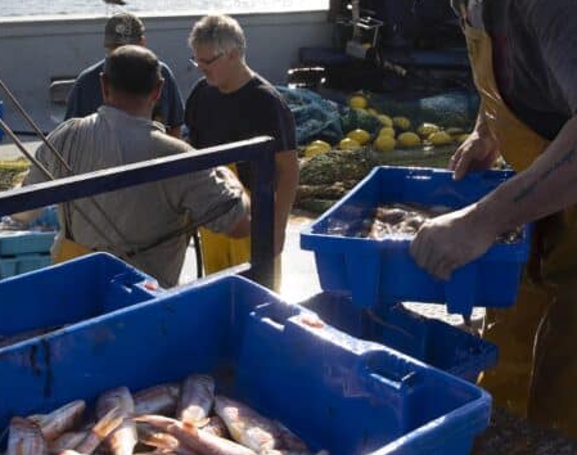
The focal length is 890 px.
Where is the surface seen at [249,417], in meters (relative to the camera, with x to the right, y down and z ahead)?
(-0.08, 0.40, 1.91)

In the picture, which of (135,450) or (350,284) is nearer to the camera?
(135,450)

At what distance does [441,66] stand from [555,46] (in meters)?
9.24

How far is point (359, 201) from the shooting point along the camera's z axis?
9.66ft

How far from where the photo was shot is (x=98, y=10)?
990 inches

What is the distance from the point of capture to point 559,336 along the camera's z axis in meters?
2.88

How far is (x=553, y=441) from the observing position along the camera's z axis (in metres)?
2.63

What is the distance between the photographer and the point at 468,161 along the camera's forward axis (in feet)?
10.6

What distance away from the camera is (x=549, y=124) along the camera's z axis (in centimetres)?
264

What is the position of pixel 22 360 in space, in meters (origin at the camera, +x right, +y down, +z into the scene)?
(-0.55, 0.27, 1.83)

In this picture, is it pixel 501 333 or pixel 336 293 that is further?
pixel 501 333

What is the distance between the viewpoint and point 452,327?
106 inches

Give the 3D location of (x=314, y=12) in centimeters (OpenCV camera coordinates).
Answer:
(34, -285, 1163)

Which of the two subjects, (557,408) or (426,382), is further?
(557,408)

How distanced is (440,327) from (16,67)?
8.51m

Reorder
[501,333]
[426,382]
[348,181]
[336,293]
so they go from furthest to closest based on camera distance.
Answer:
[348,181]
[501,333]
[336,293]
[426,382]

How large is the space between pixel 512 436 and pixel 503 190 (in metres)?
0.81

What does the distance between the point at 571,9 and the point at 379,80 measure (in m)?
9.11

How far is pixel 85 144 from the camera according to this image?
384cm

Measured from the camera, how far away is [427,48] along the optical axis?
11.8 meters

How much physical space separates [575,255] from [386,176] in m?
0.70

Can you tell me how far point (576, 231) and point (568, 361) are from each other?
421mm

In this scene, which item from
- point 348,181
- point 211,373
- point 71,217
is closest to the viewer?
point 211,373
